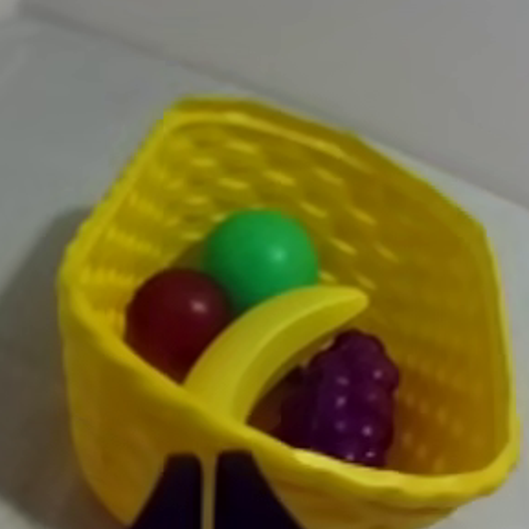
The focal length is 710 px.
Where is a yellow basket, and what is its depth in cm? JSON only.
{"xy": [421, 274], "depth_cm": 37.5}
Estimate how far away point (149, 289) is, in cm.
35.6
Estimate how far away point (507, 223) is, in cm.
57.2
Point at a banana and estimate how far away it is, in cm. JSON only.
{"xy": [272, 340], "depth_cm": 30.8}
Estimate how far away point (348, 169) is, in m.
0.393
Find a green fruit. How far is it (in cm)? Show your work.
Pixel: (261, 254)
Edge pixels: (209, 275), (308, 234)
Span in the image = √((308 − 209)² + (275 − 234)²) = 107 px
Real span ≈ 5.8 cm
Distance = focal length × real span / span in the image = 710 × 5.8 / 107 = 38.5 cm
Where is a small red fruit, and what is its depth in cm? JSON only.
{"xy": [180, 318], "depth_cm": 34.5}
